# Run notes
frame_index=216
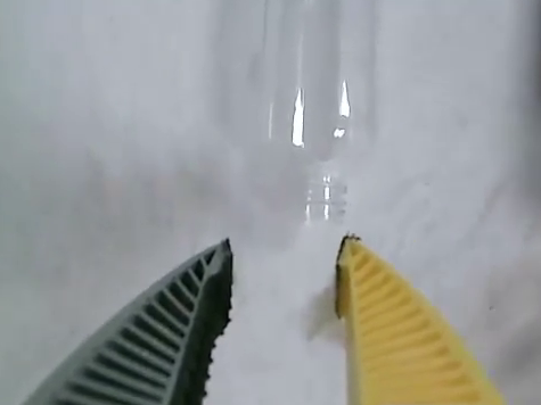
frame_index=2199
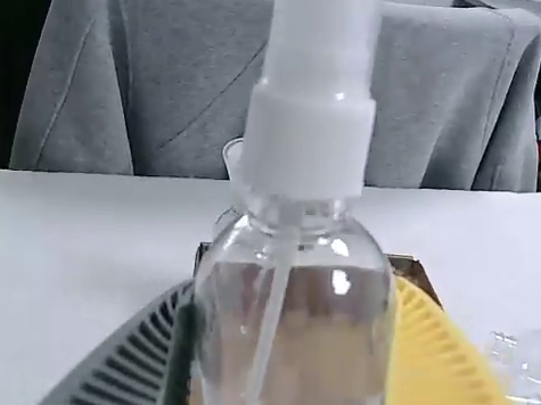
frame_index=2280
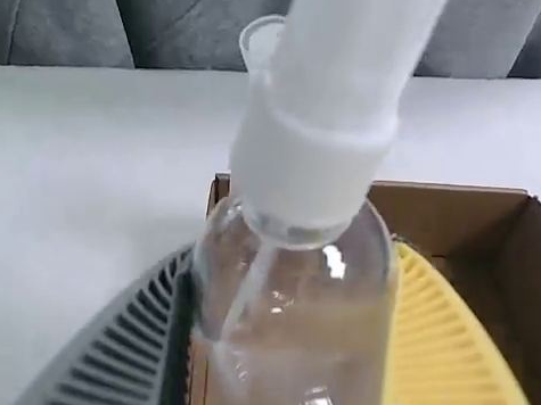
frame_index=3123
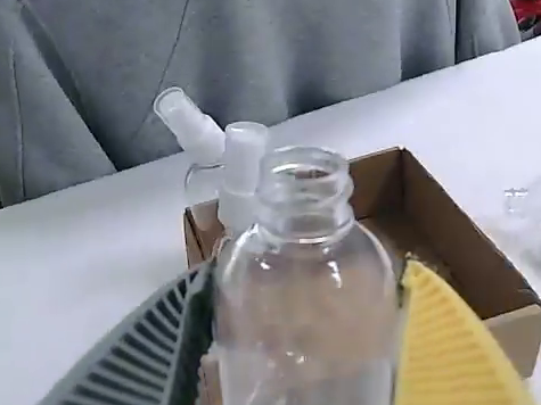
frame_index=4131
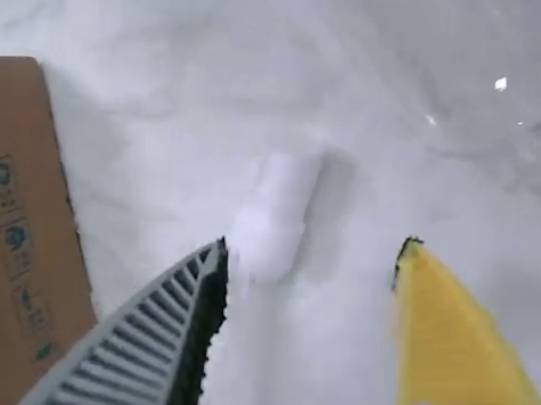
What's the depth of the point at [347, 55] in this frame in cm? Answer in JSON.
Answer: {"result_cm": 15.6}
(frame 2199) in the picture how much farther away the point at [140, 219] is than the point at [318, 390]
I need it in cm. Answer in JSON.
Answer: {"result_cm": 34.0}
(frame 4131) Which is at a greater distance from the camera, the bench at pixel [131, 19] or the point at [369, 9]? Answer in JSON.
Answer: {"result": "bench at pixel [131, 19]"}
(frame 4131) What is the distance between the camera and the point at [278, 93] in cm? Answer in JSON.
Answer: {"result_cm": 16.8}
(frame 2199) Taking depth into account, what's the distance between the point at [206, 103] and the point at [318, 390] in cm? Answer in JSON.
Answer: {"result_cm": 42.1}
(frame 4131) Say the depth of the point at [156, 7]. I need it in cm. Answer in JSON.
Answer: {"result_cm": 17.6}
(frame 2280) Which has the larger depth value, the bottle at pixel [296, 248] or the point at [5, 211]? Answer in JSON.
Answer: {"result": "point at [5, 211]"}
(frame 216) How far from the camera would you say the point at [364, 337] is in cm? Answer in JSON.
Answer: {"result_cm": 10.2}
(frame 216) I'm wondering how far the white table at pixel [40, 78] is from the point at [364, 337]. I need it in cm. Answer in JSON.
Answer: {"result_cm": 16.2}
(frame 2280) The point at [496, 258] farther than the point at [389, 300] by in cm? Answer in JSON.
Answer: {"result_cm": 17.5}
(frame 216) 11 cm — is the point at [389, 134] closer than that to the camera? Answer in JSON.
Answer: {"result": false}
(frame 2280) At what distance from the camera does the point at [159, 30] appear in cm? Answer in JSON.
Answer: {"result_cm": 38.0}
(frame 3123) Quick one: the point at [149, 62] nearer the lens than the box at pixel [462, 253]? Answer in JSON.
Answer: {"result": false}
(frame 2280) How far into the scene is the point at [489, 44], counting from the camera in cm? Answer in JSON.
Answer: {"result_cm": 40.9}
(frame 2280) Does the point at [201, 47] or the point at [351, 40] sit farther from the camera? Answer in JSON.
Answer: {"result": "point at [201, 47]"}
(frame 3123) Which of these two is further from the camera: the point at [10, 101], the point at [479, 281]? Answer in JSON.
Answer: {"result": "point at [10, 101]"}
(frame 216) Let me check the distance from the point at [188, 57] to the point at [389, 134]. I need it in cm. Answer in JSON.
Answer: {"result_cm": 8.5}
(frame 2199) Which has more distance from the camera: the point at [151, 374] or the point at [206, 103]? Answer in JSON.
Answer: {"result": "point at [206, 103]"}
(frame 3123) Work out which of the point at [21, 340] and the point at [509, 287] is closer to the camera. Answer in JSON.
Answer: {"result": "point at [509, 287]"}
